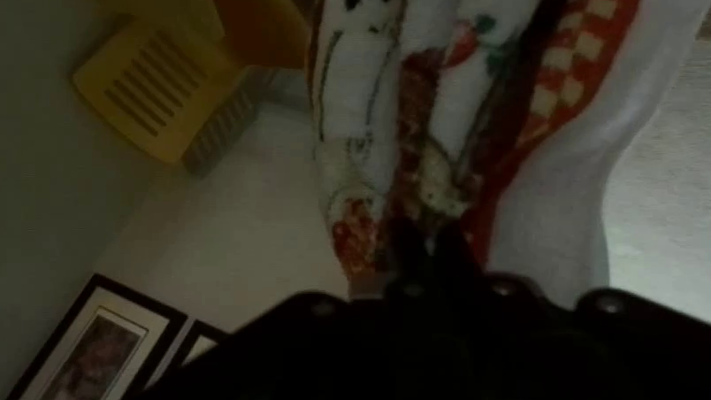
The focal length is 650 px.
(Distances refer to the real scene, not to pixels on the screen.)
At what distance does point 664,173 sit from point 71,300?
2.066 metres

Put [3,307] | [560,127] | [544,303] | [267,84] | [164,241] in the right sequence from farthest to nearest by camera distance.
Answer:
1. [267,84]
2. [164,241]
3. [3,307]
4. [560,127]
5. [544,303]

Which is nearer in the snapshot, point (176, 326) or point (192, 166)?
point (176, 326)

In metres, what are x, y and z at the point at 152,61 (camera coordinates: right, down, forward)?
(-0.681, -0.464, 2.115)

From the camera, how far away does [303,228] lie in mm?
2075

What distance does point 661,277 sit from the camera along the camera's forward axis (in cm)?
285.8

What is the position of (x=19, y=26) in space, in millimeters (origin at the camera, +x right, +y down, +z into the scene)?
(-918, -474, 1693)

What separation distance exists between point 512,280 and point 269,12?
1764 millimetres

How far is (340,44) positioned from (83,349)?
2.143 m

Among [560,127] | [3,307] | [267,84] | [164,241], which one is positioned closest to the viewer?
[560,127]

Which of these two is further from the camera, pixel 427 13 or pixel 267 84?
pixel 267 84

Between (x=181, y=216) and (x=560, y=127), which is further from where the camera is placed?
(x=181, y=216)

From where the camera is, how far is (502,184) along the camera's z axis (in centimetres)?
15.9

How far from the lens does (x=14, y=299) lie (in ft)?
6.394

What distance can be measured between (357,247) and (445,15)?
60mm

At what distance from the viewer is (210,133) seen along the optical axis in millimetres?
2316

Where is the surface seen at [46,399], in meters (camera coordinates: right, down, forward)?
(-0.959, 0.619, 1.973)

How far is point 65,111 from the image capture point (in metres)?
1.922

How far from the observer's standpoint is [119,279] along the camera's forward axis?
7.131 feet

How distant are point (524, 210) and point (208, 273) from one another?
6.599 ft

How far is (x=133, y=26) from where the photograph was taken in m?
2.026

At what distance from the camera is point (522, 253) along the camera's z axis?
0.160 meters

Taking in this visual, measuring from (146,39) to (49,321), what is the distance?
0.984 meters
